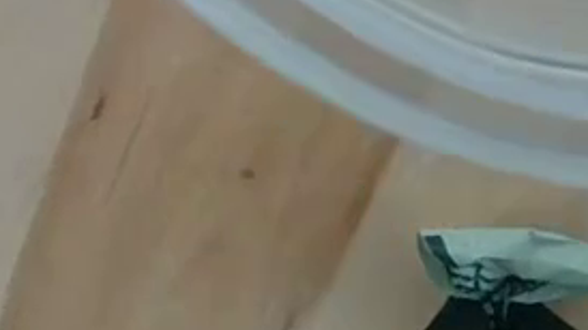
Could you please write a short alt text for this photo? A crumpled pale green piece with dark markings near a curved white rim on a light wooden surface.
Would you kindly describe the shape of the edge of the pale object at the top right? Curved, like an arc.
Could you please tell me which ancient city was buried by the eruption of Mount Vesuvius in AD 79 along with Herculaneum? The Roman city of Pompeii was buried in that eruption.
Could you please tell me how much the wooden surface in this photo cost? Sorry, the photo can't show that.
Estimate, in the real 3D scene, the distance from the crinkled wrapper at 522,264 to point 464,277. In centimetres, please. 0.9
